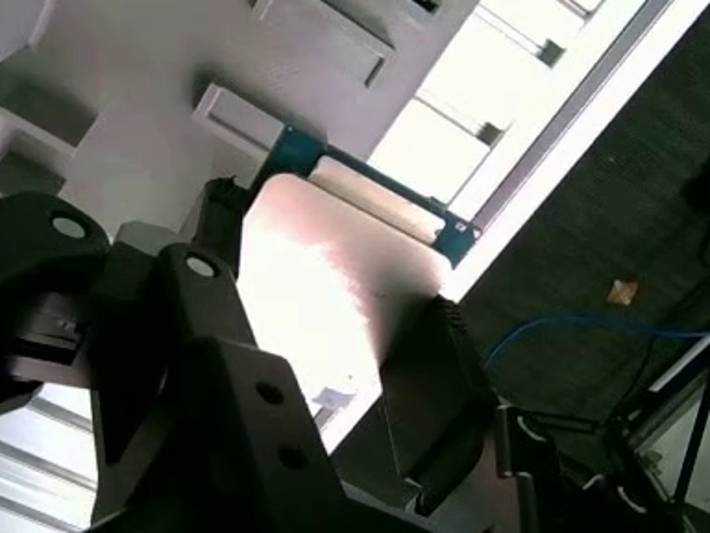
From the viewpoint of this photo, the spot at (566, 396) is 54.2 inches away.
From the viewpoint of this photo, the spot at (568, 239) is 48.4 inches away.
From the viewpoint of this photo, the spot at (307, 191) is 5.7 inches away.
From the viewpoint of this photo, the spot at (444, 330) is 5.8 inches away.
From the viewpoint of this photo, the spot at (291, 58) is 11.8 inches away.
